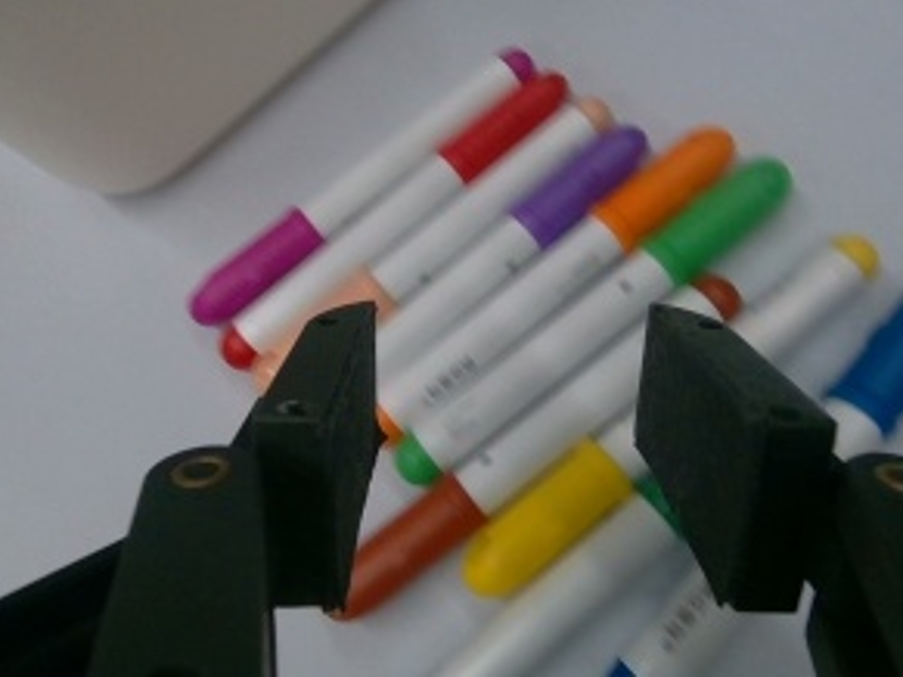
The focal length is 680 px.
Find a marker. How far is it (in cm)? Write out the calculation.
Pixel: (240, 281)
Edge pixels: (193, 317), (526, 53)
Size in the image = sqrt((526 - 193)^2 + (317 - 53)^2) = 425 px
Actual size ≈ 13.6 cm
Distance from the camera = focal length * actual size / size in the image = 680 * 13.6 / 425 = 21.8 cm
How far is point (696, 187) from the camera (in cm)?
19.3
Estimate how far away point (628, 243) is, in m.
0.191
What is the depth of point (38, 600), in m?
0.061
